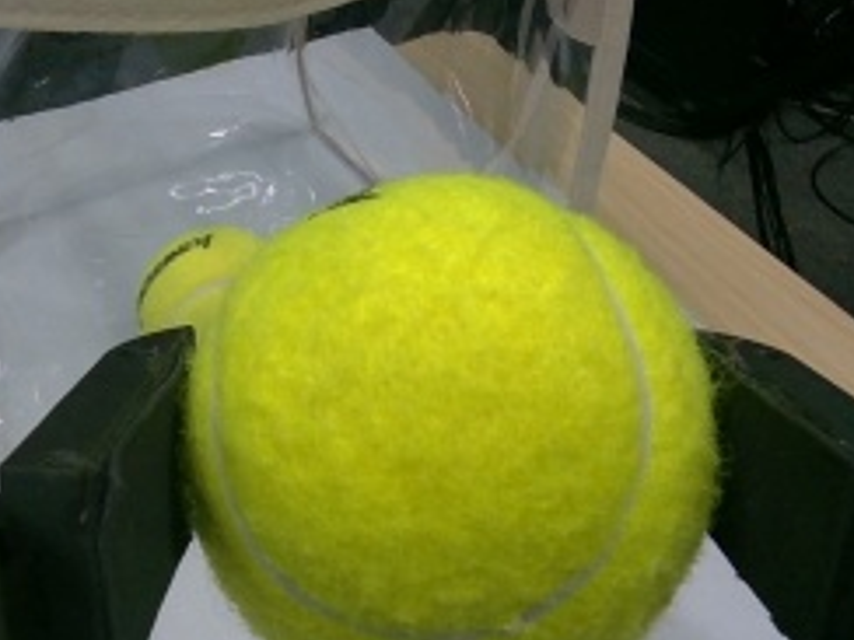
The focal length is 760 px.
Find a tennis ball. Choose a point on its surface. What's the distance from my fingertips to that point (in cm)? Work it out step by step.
Where the fingertips would meet: at (436, 393), depth: about 11.2 cm
Tennis ball: at (453, 449), depth: about 5.8 cm
Forward = object depth - fingertip depth = 5.8 - 11.2 = -5.4 cm
Right of the fingertips: about -0.3 cm
Down from the fingertips: about 0.0 cm
Distance = sqrt(forward^2 + right^2 + down^2) = sqrt((-5.4)^2 + (-0.3)^2 + 0.0^2) = 5.4 cm
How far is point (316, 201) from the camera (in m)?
0.41
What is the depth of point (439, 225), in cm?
6.6
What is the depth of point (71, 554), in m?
0.07
